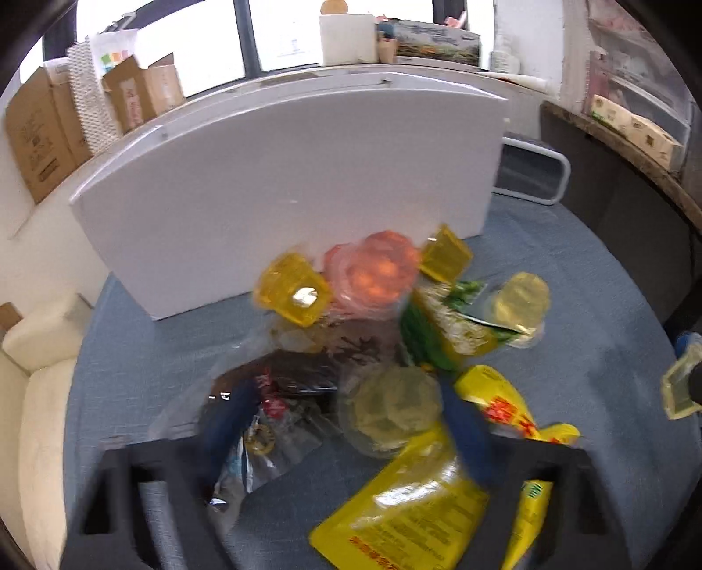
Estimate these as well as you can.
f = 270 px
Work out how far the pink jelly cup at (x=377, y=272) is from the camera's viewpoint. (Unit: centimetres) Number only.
13.5
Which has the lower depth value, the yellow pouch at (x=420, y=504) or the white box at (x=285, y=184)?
yellow pouch
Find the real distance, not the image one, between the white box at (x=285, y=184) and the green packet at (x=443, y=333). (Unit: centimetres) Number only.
11.1
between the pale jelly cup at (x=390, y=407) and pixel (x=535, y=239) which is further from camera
pixel (x=535, y=239)
